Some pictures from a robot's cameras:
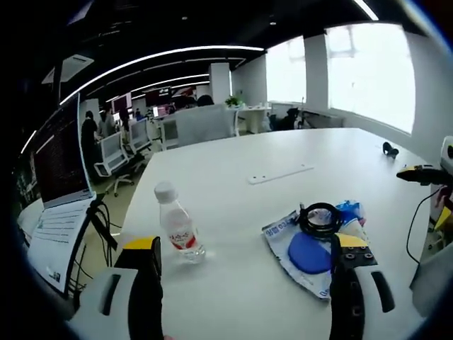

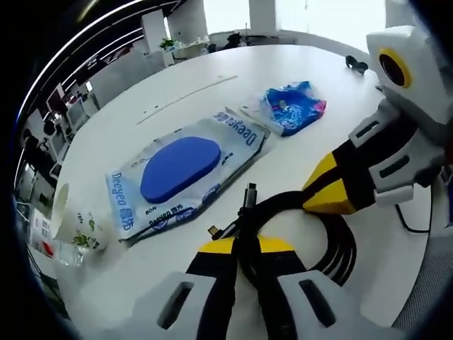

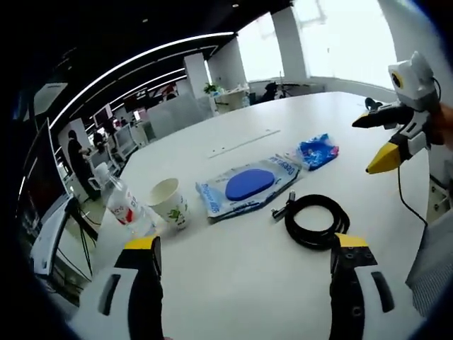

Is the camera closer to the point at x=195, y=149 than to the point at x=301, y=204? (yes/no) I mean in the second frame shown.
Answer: No.
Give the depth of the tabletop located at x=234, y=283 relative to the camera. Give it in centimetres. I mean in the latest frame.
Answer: Around 16.5 centimeters.
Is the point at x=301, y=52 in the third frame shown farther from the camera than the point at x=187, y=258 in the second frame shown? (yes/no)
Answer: Yes.
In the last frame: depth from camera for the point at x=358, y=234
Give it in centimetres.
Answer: Around 16.9 centimeters.
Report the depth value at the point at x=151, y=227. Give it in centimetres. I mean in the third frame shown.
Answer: Around 25.0 centimeters.
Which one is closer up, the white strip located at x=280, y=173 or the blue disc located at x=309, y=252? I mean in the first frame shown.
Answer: The blue disc.
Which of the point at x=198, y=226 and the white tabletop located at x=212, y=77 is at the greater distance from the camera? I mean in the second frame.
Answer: The white tabletop located at x=212, y=77.
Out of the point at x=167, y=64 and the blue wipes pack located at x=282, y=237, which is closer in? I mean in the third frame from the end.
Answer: The blue wipes pack located at x=282, y=237.
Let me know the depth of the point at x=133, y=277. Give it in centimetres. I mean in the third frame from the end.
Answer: Around 20.0 centimeters.
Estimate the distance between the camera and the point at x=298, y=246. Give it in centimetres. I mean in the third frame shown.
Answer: Around 19.1 centimeters.
